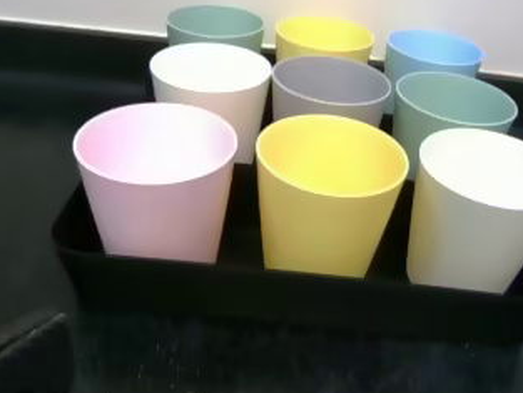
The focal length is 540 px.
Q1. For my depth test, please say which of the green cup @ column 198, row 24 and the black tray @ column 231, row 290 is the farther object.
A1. Probably the green cup.

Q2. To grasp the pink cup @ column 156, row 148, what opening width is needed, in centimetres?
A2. Something like 6.7 cm.

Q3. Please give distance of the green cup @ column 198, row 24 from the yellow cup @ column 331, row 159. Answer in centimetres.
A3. approx 21.6 cm

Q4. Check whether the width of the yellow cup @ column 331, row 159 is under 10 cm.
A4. Yes

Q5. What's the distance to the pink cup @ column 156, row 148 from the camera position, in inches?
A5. It's roughly 11.5 in from the lens.

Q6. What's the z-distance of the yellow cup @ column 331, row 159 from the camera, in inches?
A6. The yellow cup @ column 331, row 159 sits about 12.0 in away.

